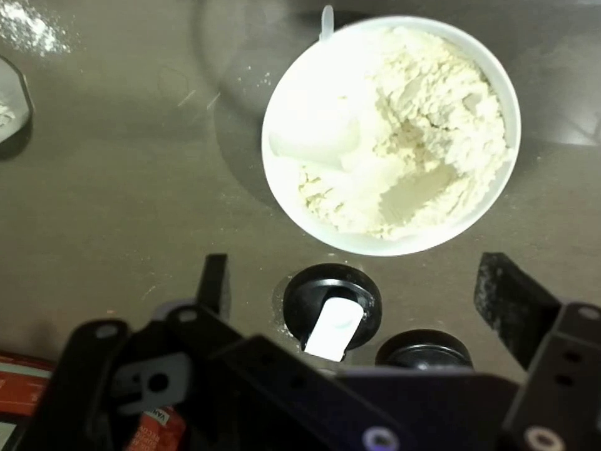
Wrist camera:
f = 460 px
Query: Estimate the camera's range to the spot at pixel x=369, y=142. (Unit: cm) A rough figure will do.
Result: Depth: 32 cm.
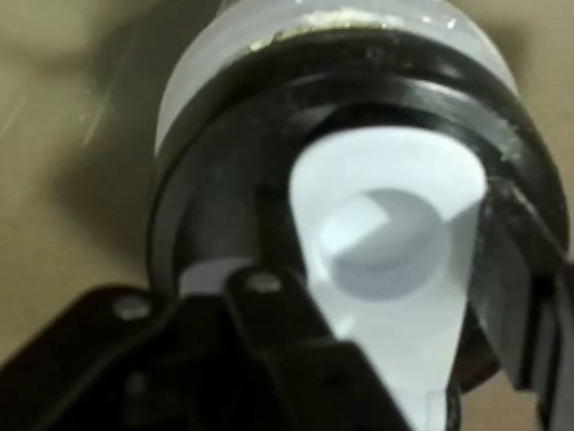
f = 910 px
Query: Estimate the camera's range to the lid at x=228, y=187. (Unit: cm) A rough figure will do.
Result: Depth: 18 cm.
